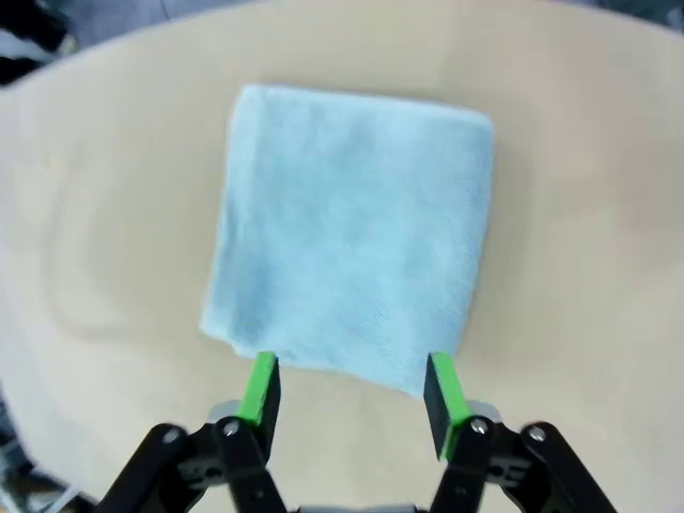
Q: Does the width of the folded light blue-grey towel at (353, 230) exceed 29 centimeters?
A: No
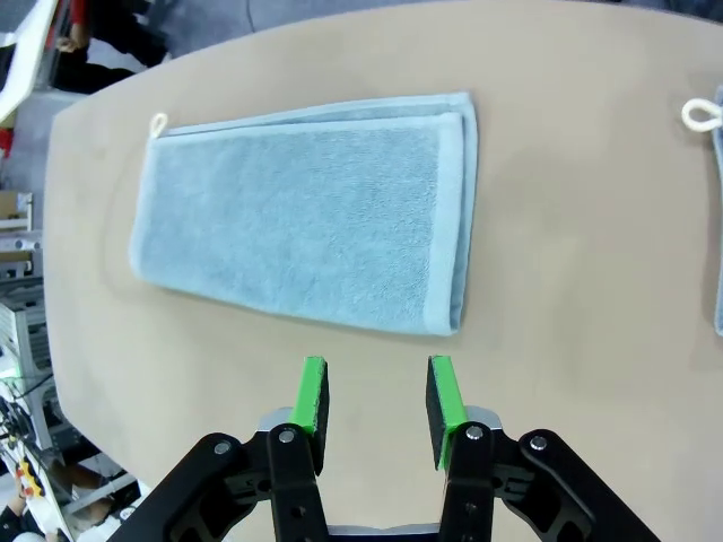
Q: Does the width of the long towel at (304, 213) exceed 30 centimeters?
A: No
